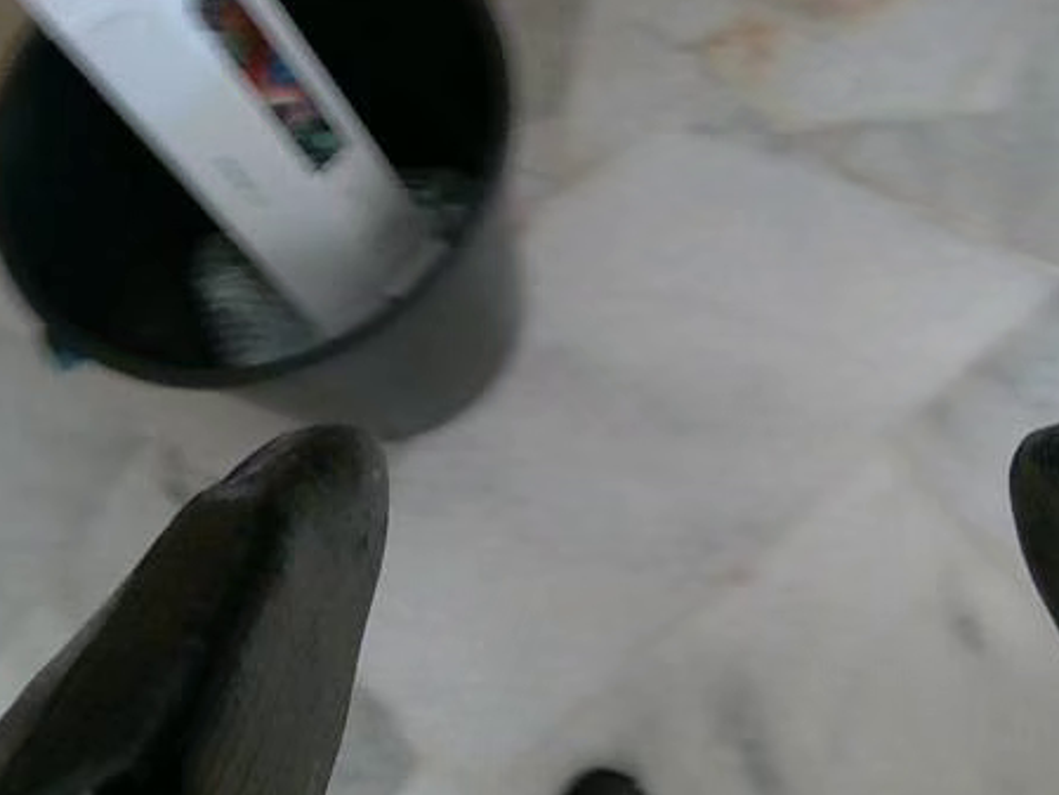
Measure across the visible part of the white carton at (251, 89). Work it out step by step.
Real span ≈ 11.5 cm
Edges: (166, 164), (306, 41)
Span in the image = √((306 − 166)² + (164 − 41)²) = 186 px
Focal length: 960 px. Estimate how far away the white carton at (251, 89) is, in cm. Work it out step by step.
Depth = focal length × real span / span in the image = 960 × 11.5 / 186 = 59.4 cm
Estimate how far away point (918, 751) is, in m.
0.665
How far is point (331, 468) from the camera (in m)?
0.085
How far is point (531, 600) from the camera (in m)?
0.704
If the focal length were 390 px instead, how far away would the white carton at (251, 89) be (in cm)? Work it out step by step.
Depth = focal length × real span / span in the image = 390 × 11.5 / 186 = 24.1 cm
